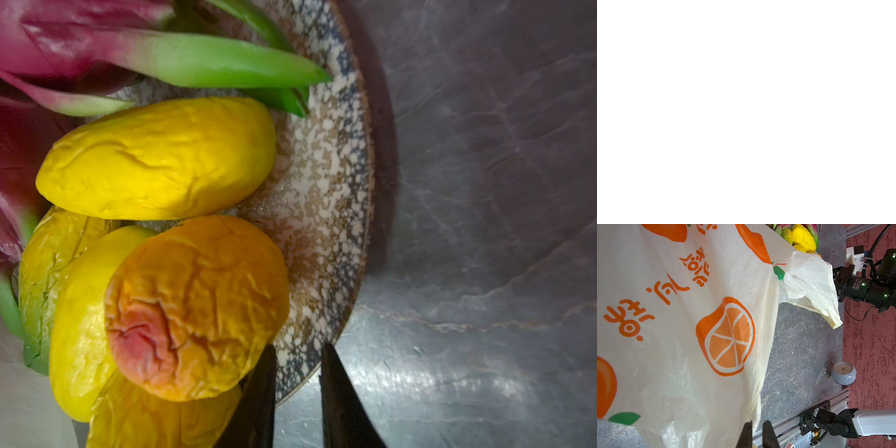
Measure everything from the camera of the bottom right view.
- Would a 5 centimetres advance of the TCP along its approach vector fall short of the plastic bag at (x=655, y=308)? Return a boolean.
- true
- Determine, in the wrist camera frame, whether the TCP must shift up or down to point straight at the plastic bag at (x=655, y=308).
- up
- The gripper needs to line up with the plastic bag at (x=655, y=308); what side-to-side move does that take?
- 8.7 centimetres left
